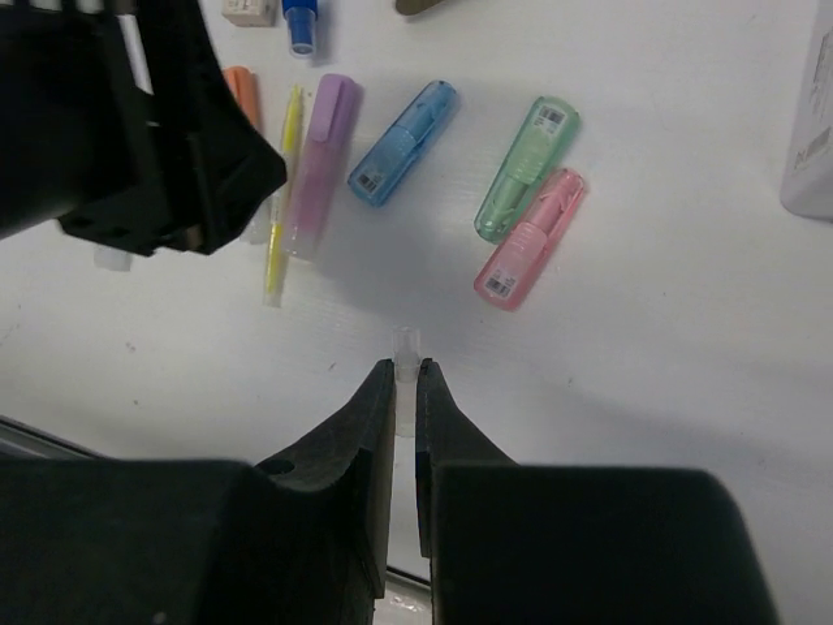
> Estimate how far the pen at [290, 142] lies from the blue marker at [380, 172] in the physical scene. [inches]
Around 2.9 inches.
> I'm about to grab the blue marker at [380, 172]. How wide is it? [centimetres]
Somewhere near 2.4 centimetres.
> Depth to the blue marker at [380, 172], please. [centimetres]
Around 30.4 centimetres.
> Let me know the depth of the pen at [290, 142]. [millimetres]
The depth is 333 millimetres.
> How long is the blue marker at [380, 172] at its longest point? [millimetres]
About 84 millimetres, I think.
